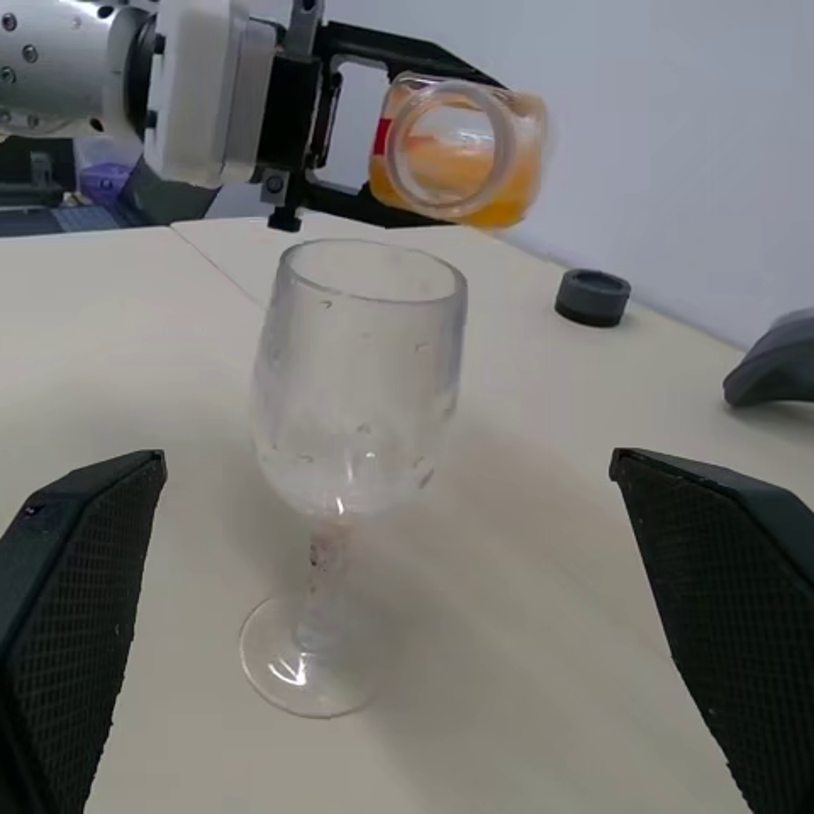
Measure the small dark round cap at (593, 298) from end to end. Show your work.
Actual size ≈ 5.9 cm
Edges: (560, 287), (624, 309)
Apparent size = √((624 - 560)² + (309 - 287)²) = 68 px
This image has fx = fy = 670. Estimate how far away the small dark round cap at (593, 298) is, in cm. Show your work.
Distance = focal length · actual size / apparent size = 670 · 5.9 / 68 = 58.1 cm
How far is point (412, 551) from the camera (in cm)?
33.4
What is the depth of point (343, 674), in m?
0.272
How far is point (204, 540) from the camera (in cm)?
32.5
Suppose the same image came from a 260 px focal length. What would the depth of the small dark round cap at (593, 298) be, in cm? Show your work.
Distance = focal length · actual size / apparent size = 260 · 5.9 / 68 = 22.6 cm
